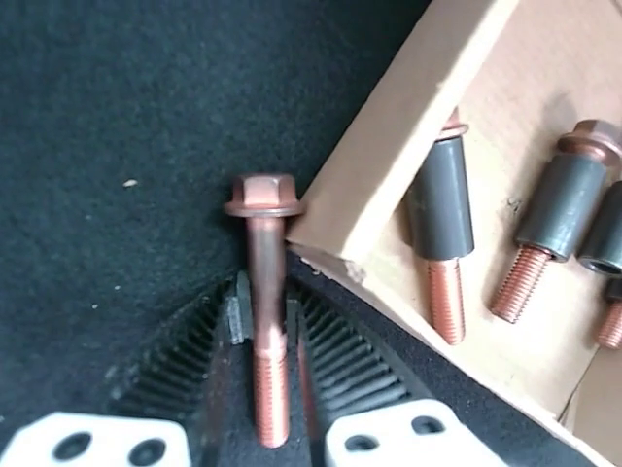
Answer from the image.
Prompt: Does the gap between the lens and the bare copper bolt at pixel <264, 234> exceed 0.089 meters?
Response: yes

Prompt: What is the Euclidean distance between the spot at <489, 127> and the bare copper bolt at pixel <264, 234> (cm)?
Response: 8.8 centimeters or so.

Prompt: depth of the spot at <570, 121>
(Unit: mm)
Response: About 160 millimeters.

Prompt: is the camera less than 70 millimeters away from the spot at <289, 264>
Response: no

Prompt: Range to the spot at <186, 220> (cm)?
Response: Somewhere near 11.3 centimeters.

